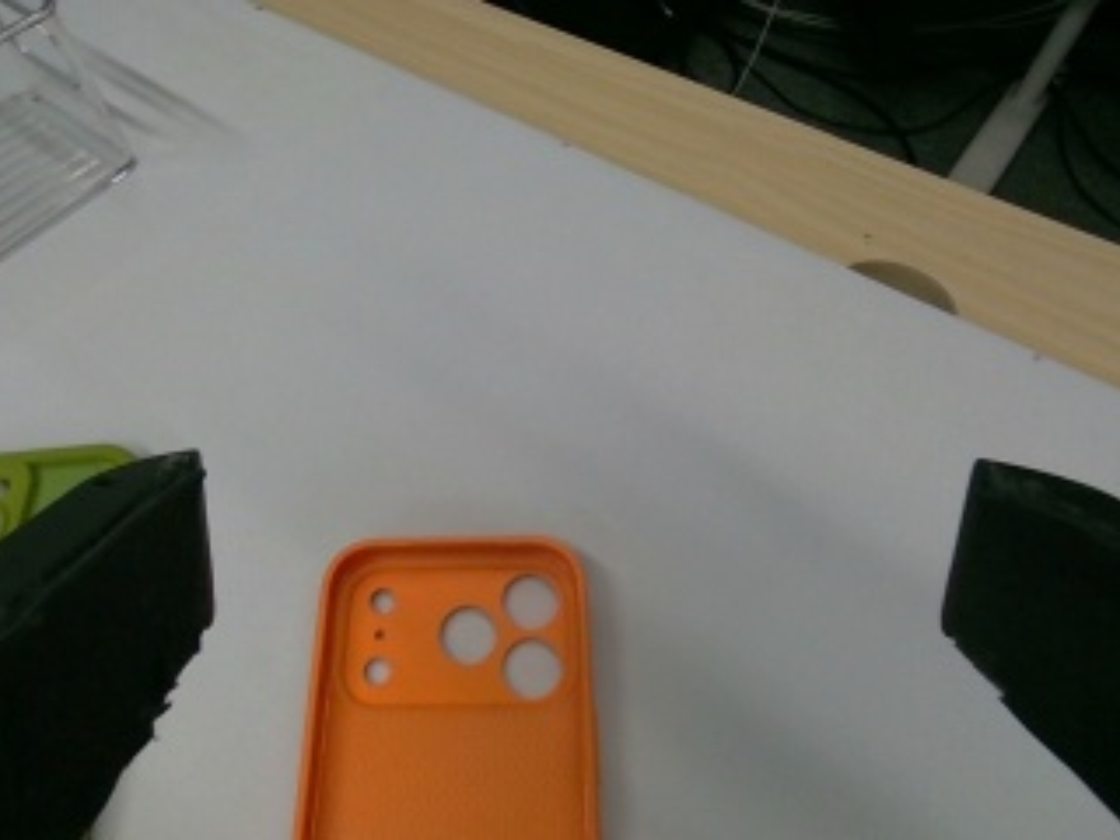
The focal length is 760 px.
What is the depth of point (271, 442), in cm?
25.8
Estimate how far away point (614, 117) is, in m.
0.373
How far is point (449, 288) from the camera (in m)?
0.290
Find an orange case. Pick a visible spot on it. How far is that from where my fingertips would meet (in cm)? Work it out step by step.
Where the fingertips would meet: pixel (560, 464), depth ≈ 11.2 cm
Orange case: pixel (446, 757), depth ≈ 20.1 cm
Forward = object depth − fingertip depth = 20.1 − 11.2 = 8.9 cm
Right of the fingertips ≈ -2.3 cm
Down from the fingertips ≈ 8.3 cm
Distance = √(forward² + right² + down²) = √(8.9² + (-2.3)² + 8.3²) = 12.4 cm
